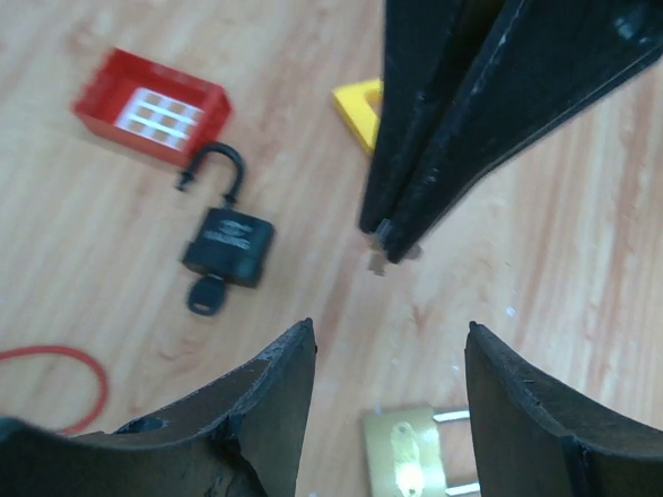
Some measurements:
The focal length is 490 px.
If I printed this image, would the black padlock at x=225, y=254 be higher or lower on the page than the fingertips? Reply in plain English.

In the image, the black padlock at x=225, y=254 appears higher than the fingertips.

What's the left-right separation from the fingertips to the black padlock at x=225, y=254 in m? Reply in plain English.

The horizontal offset in the image from the tool tip to the black padlock at x=225, y=254 is 0.120 m to the left.

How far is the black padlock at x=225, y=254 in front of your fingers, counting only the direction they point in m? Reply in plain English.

Along the gripper's pointing direction, the black padlock at x=225, y=254 lies ahead of the fingertips by 0.149 m.

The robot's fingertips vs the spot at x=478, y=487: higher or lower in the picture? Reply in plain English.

In the picture, the robot's fingertips appear higher than the spot at x=478, y=487.

